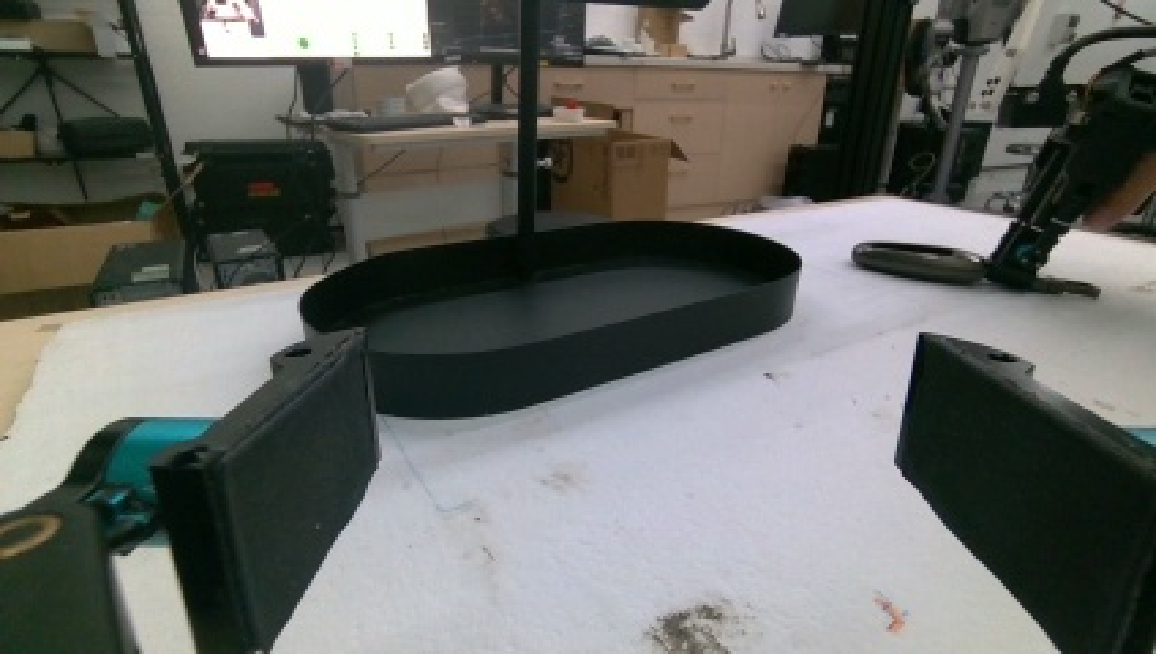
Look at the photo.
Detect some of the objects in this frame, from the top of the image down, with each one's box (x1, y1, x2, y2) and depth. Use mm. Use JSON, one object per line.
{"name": "cardboard box", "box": [0, 19, 98, 54], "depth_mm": 2180}
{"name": "wooden drawer cabinet", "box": [635, 68, 725, 101], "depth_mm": 2745}
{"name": "wooden drawer cabinet", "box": [540, 68, 635, 106], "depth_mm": 2547}
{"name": "wooden drawer cabinet", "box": [720, 71, 826, 202], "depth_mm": 3100}
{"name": "wooden drawer cabinet", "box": [633, 101, 725, 155], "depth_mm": 2885}
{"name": "white desk", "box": [324, 117, 616, 262], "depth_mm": 1862}
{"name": "cardboard box", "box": [551, 131, 687, 221], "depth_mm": 2274}
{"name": "black storage crate", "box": [188, 139, 335, 256], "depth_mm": 2461}
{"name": "wooden drawer cabinet", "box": [668, 155, 720, 210], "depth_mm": 3000}
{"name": "cardboard box", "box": [0, 196, 180, 294], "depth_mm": 1874}
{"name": "white desk", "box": [0, 199, 1156, 654], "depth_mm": 205}
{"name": "black oval tray", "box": [300, 221, 802, 417], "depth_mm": 336}

